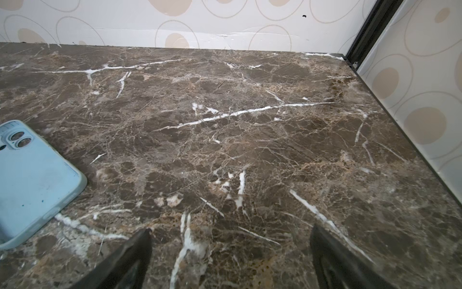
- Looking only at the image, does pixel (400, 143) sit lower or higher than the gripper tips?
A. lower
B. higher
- B
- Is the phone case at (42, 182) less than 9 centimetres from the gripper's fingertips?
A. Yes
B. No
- B
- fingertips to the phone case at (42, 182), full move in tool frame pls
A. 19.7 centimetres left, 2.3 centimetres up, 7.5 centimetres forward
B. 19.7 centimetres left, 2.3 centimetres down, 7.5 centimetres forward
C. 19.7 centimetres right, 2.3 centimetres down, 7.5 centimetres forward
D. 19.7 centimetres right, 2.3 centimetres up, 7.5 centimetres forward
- B
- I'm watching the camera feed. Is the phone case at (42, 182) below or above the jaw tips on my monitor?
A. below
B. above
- B
